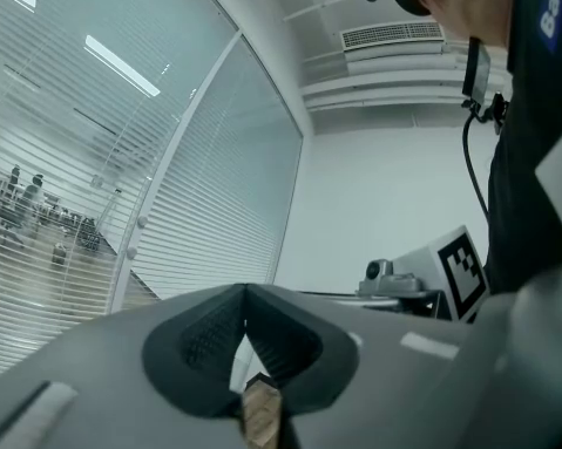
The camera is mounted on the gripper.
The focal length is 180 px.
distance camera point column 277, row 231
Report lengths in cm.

around 117.3cm

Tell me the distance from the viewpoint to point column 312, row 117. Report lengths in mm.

around 1576mm

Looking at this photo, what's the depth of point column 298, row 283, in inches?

around 45.3in

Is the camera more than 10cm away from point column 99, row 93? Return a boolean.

true

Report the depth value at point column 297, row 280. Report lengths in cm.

around 115.6cm

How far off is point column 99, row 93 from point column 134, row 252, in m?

around 0.473m

